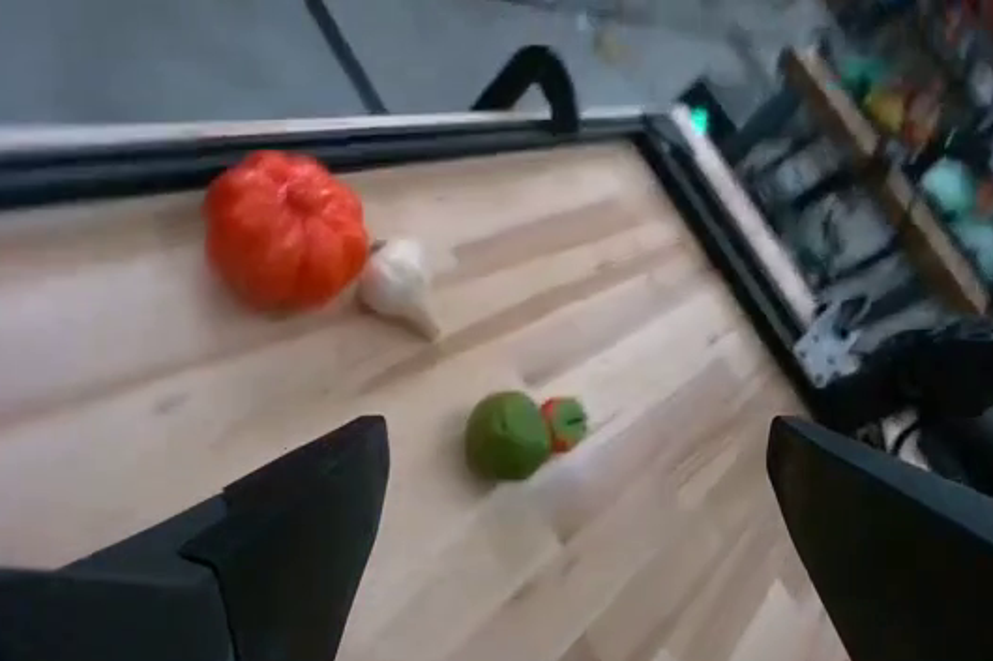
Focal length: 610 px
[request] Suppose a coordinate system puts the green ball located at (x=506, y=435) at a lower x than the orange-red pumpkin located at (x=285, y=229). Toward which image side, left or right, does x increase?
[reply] Left
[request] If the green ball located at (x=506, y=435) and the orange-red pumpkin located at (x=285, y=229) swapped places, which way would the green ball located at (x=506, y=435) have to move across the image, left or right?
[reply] Left
